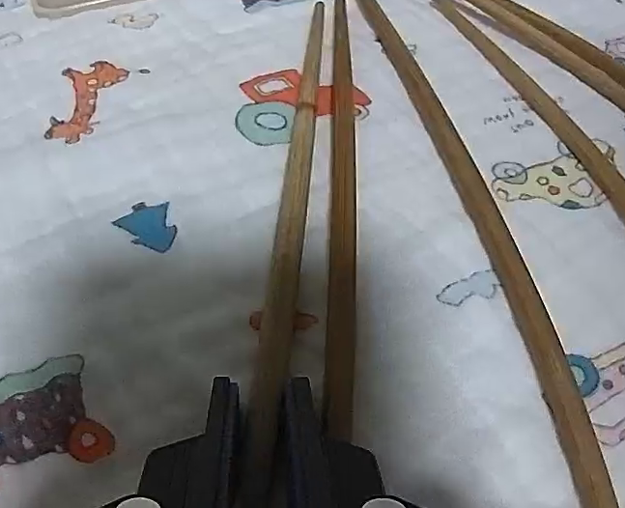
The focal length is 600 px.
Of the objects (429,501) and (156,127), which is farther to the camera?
(156,127)

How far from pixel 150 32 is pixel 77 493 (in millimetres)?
171

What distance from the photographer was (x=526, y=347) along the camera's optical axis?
140 mm

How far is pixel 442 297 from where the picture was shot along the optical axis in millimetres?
148

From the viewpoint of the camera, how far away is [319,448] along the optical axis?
0.095m

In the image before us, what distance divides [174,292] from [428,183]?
0.079 metres

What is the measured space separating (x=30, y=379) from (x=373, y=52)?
160 millimetres

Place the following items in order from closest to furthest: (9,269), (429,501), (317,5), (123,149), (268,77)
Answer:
(429,501)
(9,269)
(123,149)
(268,77)
(317,5)

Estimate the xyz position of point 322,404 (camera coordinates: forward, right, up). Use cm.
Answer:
(13.0, 0.2, -3.3)

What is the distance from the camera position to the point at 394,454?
123mm

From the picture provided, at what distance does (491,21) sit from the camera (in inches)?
8.92

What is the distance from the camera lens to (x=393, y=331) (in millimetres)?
142

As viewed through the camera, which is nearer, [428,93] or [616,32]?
[428,93]

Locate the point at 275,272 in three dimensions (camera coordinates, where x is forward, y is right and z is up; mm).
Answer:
(148, -9, -5)

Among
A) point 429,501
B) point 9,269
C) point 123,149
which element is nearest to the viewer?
point 429,501

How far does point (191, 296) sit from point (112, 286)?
0.021 metres

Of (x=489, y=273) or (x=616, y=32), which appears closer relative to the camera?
(x=489, y=273)

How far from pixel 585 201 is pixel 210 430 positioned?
133 mm

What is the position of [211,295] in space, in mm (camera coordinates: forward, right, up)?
(144, -25, -10)

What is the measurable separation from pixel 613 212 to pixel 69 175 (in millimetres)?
167

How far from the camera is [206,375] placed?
0.132 metres

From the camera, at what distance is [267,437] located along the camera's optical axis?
122mm

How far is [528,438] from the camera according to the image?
0.413 feet
